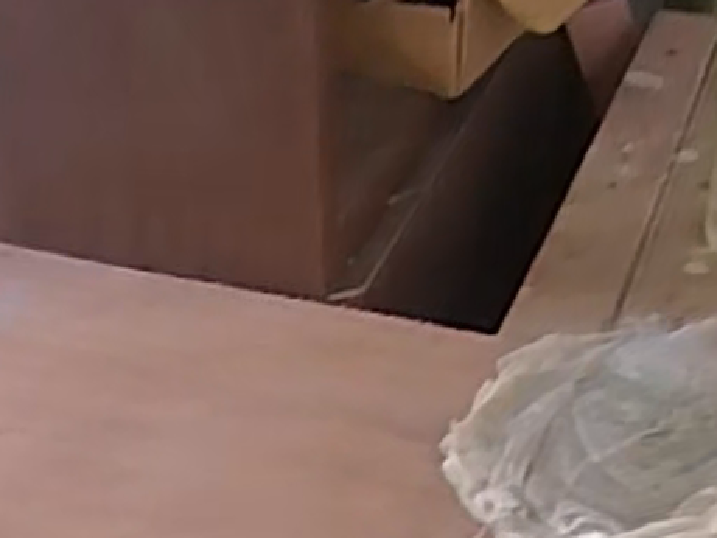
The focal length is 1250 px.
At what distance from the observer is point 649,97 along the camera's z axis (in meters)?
0.882

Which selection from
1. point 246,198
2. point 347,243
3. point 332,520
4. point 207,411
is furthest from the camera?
point 246,198

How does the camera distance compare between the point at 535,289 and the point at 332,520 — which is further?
the point at 535,289

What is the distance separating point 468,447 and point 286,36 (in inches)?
11.89

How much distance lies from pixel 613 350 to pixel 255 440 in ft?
0.586

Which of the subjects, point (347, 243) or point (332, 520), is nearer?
point (332, 520)

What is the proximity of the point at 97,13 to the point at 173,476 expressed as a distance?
30.4 centimetres

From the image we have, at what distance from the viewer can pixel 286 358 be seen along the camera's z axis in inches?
25.97

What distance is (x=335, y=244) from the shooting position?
691 millimetres

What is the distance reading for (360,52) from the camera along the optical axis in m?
0.771

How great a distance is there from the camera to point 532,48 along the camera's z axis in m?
0.920

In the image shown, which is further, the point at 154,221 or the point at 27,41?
the point at 154,221

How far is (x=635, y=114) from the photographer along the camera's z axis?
852 millimetres

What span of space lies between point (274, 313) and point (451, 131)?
0.196 metres

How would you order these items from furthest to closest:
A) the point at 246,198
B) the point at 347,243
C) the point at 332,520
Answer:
the point at 246,198 > the point at 347,243 > the point at 332,520

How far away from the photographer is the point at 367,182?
0.748 metres

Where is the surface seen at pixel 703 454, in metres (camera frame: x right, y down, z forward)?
(0.147, 0.079, 0.556)

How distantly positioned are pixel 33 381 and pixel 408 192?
259mm

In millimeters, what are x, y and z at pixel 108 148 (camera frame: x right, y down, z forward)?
(-169, -81, 829)

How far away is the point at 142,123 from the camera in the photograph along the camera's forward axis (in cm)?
81.3

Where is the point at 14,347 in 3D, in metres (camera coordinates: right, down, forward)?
(-0.187, 0.043, 0.671)

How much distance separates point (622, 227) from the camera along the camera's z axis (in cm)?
74.8

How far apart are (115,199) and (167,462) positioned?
11.62 inches
